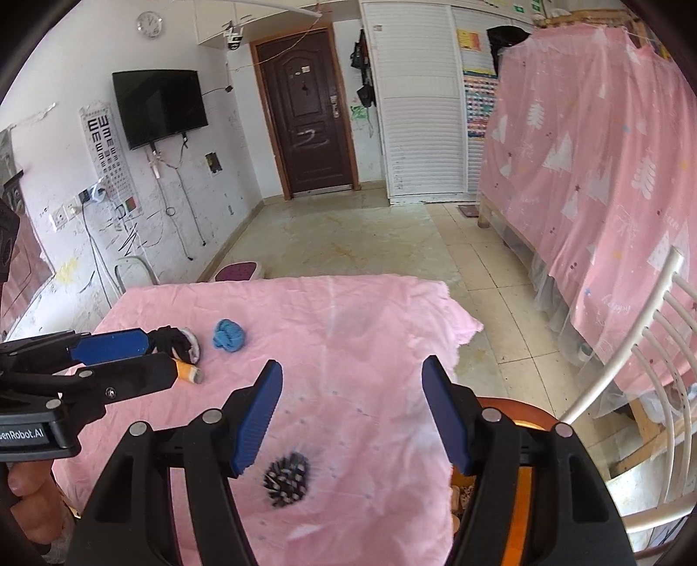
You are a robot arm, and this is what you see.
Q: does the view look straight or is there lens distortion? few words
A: Wide-angle distortion, dark rounded corners
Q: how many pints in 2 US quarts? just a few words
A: 4 US pints
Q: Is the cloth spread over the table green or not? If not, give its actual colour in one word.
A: Pink
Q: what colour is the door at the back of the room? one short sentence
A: The door is dark brown.
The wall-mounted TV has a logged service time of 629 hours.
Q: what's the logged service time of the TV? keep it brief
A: 629 hours
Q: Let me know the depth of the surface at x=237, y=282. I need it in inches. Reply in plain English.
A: The depth of the surface at x=237, y=282 is 14.4 inches.
